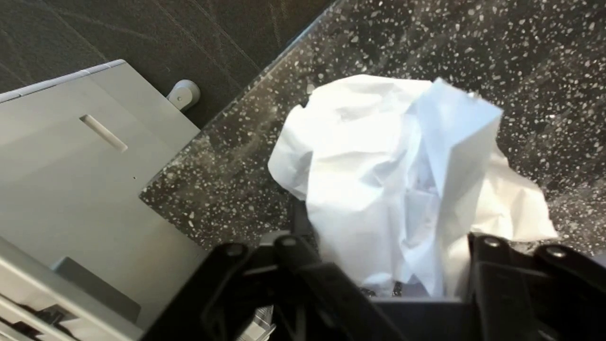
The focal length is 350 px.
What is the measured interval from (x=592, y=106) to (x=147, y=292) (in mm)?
600

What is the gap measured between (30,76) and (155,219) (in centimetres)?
76.5

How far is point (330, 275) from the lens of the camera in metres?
0.096

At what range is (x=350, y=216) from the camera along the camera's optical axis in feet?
0.455

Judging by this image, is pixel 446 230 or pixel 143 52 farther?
pixel 143 52

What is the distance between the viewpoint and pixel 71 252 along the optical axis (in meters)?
0.507

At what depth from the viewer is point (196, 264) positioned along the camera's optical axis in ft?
2.259

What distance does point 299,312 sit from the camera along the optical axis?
10.1 cm

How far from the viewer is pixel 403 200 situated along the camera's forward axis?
5.31 inches

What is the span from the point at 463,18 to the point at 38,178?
62.5cm

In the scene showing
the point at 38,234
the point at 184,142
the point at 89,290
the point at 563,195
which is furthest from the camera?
the point at 184,142

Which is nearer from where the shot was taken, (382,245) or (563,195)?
(382,245)

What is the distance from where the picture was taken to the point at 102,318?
17.6cm

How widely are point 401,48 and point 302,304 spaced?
138 mm

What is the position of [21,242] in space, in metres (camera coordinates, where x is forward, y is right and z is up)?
(0.464, -0.377, -0.093)

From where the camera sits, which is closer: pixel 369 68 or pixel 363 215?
pixel 363 215

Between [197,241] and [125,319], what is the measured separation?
6.4cm

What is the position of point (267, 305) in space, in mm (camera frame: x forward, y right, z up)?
(116, -12, -45)

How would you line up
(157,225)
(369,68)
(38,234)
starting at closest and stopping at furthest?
(369,68) < (38,234) < (157,225)

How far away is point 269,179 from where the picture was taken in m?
0.214

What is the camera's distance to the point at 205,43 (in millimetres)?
999

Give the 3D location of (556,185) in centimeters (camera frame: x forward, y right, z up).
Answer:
(21.2, 15.4, -0.8)

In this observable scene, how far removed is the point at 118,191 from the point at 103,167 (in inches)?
2.19
